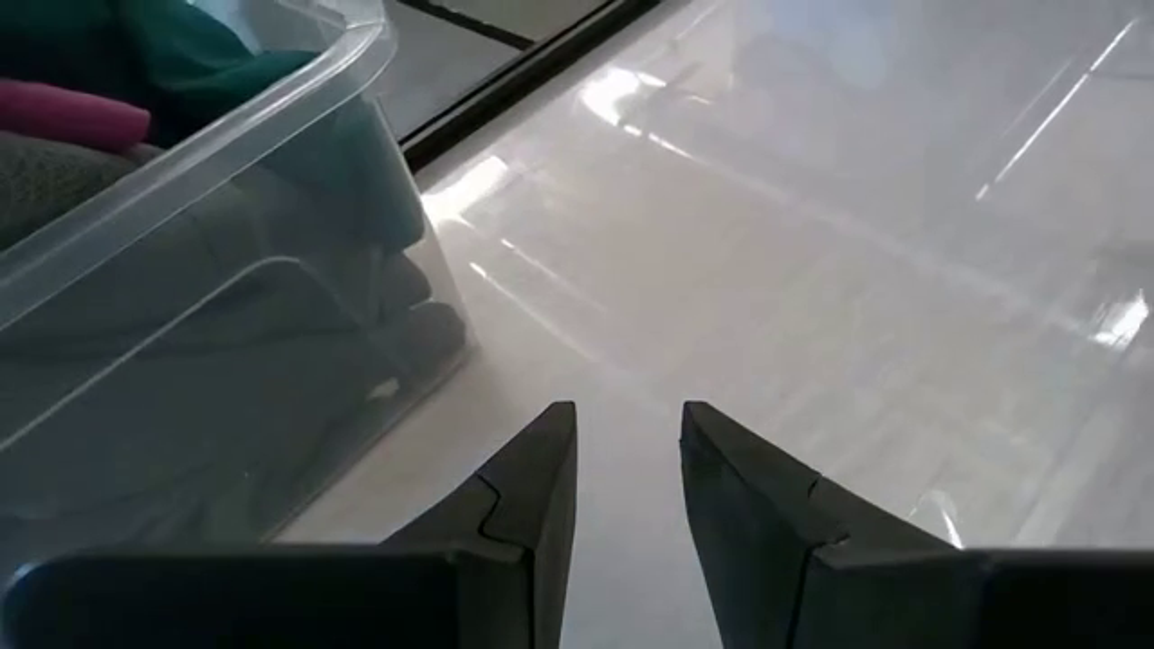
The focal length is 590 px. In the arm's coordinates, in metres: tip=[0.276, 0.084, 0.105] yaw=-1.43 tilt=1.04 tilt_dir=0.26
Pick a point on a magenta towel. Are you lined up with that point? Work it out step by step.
Magenta towel: pixel (45, 110)
Spot straight below the gripper: (678, 599)
Offset right in the picture ≈ -0.149 m
Offset up in the picture ≈ 0.090 m
Picture right, in the arm's axes = (cos(yaw), sin(yaw)) = (cos(-1.43), sin(-1.43)) = (0.140, -0.990)
Picture up, in the arm's axes = (-sin(yaw), cos(yaw)) = (0.990, 0.140)
Move = offset right × picture right + offset up × picture up = -0.149 × (0.140, -0.990) + 0.090 × (0.990, 0.140) = (0.068, 0.160) m
Target = tip + move = (0.276, 0.084) + (0.068, 0.160) = (0.344, 0.244) m
Distance to move = √(0.068² + 0.160²) = 0.174 m
Lined up (within 0.02 m)? 0.174 ≥ 0.02, so no
